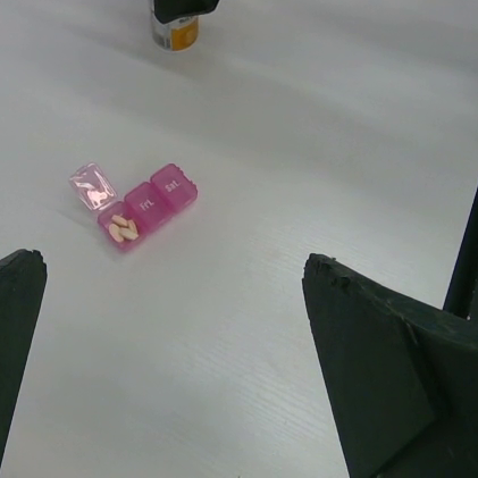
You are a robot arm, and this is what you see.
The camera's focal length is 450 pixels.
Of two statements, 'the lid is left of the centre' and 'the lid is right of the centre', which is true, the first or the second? the first
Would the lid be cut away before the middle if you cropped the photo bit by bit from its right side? no
